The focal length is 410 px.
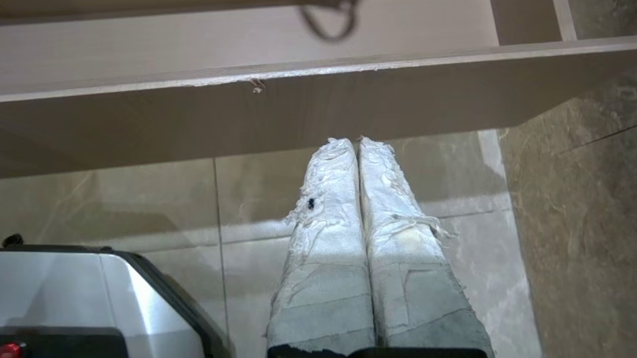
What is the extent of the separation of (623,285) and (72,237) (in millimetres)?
891

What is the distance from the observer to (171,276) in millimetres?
736

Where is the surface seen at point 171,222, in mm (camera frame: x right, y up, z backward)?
(-271, -79, -754)

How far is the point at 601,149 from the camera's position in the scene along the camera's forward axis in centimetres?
57.4

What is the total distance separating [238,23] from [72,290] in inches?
15.52

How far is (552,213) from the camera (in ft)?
2.280

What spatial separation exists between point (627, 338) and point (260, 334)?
567 mm

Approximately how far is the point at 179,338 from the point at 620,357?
0.620 metres

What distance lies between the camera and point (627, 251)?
0.554m

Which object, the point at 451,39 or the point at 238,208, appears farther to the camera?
the point at 238,208

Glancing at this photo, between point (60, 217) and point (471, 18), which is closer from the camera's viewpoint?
point (471, 18)

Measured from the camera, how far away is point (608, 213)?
579mm

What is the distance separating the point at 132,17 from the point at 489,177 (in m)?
0.680

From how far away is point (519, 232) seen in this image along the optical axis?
31.30 inches

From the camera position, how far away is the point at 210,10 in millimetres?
546

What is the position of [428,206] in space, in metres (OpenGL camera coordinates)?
(0.212, -0.053, -0.794)

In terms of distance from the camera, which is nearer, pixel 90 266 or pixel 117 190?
pixel 90 266

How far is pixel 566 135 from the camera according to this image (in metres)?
0.641

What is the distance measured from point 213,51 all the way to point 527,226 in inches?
24.86

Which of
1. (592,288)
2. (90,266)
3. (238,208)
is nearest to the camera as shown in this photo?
(90,266)

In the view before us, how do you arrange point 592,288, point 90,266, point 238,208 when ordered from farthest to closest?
point 238,208
point 592,288
point 90,266

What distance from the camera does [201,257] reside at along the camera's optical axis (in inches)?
29.38

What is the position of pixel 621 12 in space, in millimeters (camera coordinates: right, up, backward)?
(384, 211, -515)
